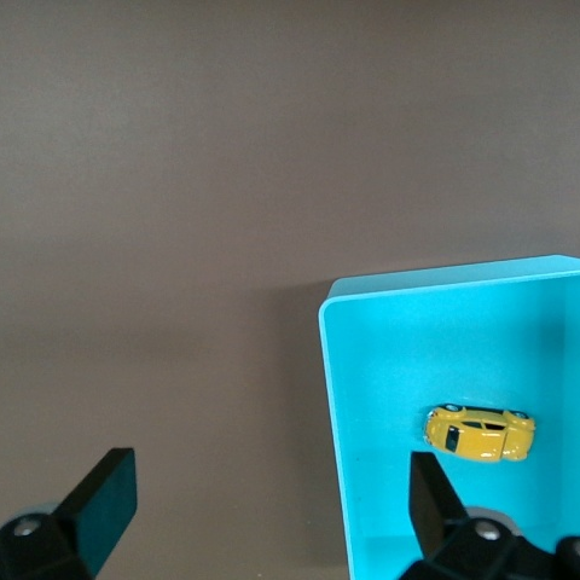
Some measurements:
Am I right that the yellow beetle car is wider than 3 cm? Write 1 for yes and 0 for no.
1
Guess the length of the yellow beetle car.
10.3 cm
